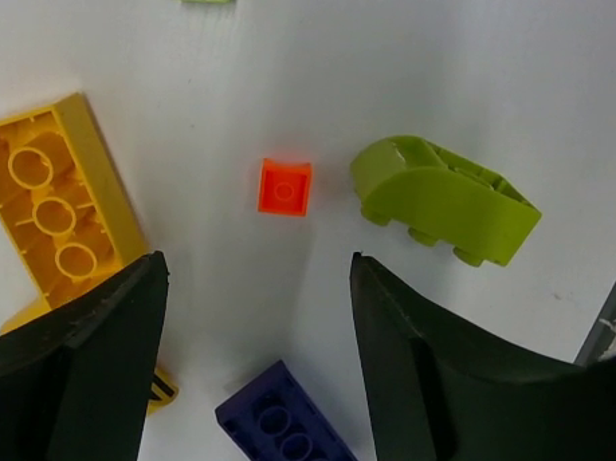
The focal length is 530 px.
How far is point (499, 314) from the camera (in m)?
0.193
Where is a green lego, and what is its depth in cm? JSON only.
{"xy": [411, 181], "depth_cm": 14.3}
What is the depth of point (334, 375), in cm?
20.6
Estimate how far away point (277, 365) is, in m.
0.200
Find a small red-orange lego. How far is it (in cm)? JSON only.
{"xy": [285, 184], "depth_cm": 16.7}
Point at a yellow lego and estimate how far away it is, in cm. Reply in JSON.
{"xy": [40, 161], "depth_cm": 15.4}
